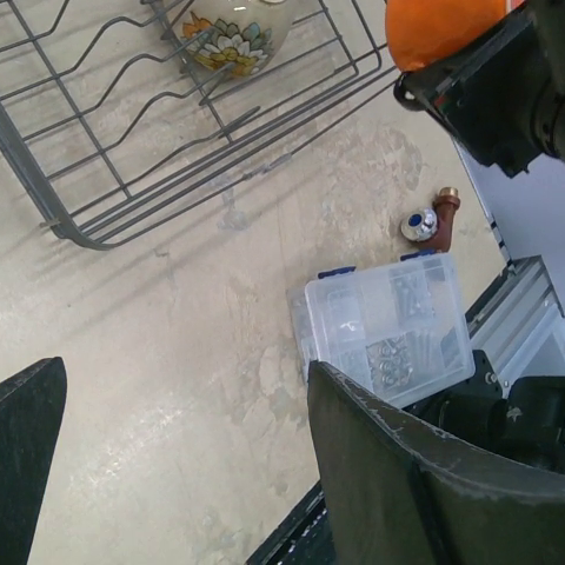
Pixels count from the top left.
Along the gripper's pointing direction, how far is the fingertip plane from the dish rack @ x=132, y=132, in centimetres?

28.6

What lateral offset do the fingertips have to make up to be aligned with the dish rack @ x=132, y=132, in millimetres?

56 to the left

